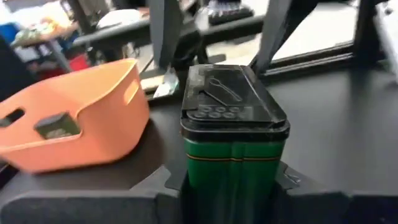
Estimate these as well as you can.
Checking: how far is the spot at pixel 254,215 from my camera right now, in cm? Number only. 7.0
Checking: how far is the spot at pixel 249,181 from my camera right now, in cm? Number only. 6.3
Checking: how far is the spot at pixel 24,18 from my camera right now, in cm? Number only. 241.4
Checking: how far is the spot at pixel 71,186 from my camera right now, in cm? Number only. 32.1
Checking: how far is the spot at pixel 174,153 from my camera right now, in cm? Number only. 32.2
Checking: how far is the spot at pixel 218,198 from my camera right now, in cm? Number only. 6.7
